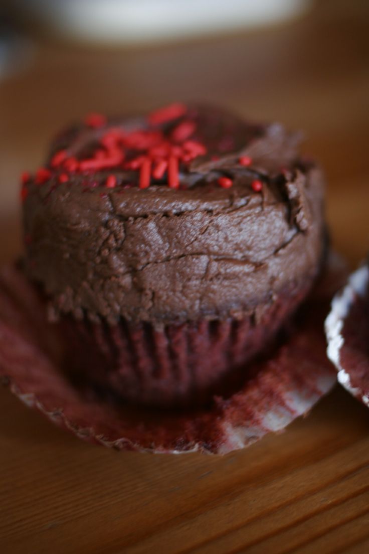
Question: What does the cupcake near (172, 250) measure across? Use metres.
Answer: Approximately 0.068 m.

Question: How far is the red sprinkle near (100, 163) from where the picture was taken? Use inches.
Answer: The depth is 7.3 in.

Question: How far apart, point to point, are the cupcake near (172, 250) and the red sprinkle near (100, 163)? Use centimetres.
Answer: It's about 2.8 cm.

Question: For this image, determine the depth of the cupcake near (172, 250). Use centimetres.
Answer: It's 17.4 cm away.

